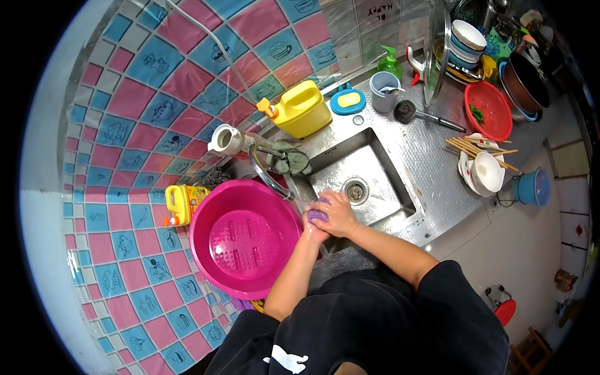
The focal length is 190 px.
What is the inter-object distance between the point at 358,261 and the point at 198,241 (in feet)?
1.764

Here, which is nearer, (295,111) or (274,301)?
(274,301)

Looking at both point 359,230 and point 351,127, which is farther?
point 351,127

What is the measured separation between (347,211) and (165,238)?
651 mm

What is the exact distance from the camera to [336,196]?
532 mm

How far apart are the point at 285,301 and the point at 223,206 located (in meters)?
0.489

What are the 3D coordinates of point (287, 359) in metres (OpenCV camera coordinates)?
(-0.035, 0.226, 0.176)

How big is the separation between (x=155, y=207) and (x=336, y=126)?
29.33 inches

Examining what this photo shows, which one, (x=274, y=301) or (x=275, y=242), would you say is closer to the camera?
(x=274, y=301)

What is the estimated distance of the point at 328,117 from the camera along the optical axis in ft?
1.881

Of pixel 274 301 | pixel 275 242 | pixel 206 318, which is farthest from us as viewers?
pixel 275 242

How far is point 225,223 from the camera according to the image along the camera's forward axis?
0.741 meters

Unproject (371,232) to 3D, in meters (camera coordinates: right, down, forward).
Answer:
(0.148, 0.111, 0.465)

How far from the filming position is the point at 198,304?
0.509m

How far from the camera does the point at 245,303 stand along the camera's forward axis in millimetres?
670

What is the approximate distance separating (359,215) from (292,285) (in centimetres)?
43.8

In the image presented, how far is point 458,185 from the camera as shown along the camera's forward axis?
502 millimetres

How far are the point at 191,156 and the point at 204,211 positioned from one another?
191mm

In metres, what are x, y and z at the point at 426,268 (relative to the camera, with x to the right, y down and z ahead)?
(0.229, 0.162, 0.315)

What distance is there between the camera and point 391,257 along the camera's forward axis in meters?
0.383

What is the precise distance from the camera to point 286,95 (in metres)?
0.423

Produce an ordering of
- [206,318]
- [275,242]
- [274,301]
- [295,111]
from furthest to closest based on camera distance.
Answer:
[275,242]
[206,318]
[295,111]
[274,301]

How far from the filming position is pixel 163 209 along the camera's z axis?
23.21 inches
